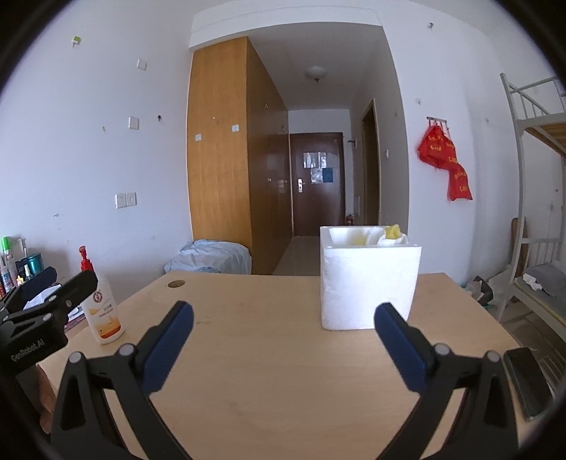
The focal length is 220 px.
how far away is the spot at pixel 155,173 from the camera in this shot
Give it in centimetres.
132.7 centimetres
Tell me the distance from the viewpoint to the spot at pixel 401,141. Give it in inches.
55.7 inches
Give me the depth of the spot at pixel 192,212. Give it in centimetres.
181.9 centimetres
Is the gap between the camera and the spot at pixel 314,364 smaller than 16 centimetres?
no
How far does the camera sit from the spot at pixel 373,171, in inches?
104.2 inches
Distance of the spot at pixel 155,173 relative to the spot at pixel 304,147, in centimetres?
310.0 centimetres
